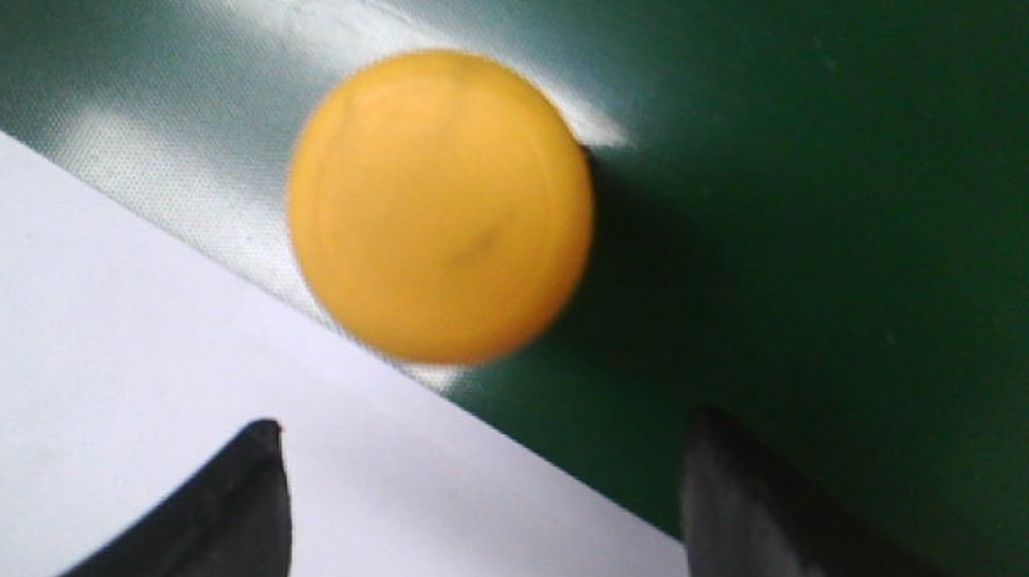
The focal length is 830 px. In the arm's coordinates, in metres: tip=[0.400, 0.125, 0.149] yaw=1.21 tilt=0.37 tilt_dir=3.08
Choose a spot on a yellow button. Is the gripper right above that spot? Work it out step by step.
Yellow button: at (442, 212)
Going straight down, the gripper lands at: (531, 401)
Gap right in the image ≈ -0.004 m
Gap up in the image ≈ 0.036 m
Image right, in the arm's axes = (cos(yaw), sin(yaw)) = (cos(1.21), sin(1.21)) = (0.353, 0.936)
Image up, in the arm's axes = (-sin(yaw), cos(yaw)) = (-0.936, 0.353)
Move = gap right * image right + gap up * image up = -0.004 * (0.353, 0.936) + 0.036 * (-0.936, 0.353) = (-0.035, 0.009) m
New position = tip + move = (0.400, 0.125) + (-0.035, 0.009) = (0.365, 0.134) m
Length of the move = sqrt((-0.035)^2 + 0.009^2) = 0.036 m
Lined up (within 0.02 m)? 0.036 >= 0.02, so no
